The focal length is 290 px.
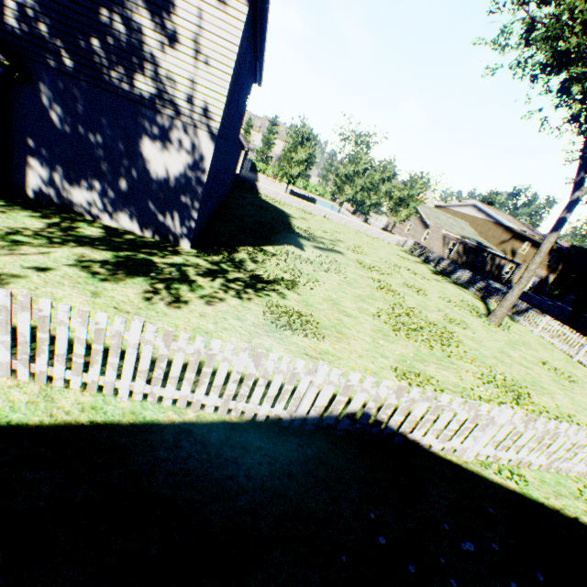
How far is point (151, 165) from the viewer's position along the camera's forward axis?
8484mm

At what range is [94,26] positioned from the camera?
23.2ft

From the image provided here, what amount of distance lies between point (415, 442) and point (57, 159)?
1115 cm

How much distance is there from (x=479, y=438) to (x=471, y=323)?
10.9 metres

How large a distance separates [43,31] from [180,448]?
32.6 feet

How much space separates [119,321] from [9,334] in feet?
4.04

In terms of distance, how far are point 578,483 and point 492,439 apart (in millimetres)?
2765

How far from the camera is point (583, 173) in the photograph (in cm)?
1375

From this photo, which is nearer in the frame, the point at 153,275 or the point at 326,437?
the point at 326,437

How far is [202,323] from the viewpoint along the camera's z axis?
246 inches

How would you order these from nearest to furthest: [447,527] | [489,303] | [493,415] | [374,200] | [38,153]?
[447,527], [493,415], [38,153], [489,303], [374,200]

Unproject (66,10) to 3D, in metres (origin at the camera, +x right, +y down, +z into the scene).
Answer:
(-5.34, -6.65, 6.90)

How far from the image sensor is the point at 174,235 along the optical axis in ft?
30.9

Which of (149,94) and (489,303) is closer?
(149,94)

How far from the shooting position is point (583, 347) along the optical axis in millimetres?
15344

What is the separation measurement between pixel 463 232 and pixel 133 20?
145ft

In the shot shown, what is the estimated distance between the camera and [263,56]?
37.0ft

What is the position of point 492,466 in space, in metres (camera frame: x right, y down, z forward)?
(3.78, 3.29, 5.59)

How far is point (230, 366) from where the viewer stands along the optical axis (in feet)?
17.7

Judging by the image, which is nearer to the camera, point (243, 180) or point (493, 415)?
point (493, 415)

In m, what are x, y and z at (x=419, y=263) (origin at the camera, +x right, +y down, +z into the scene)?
(11.64, -2.75, 27.08)

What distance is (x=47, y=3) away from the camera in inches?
268

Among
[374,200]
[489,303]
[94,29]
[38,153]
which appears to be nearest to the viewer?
[94,29]
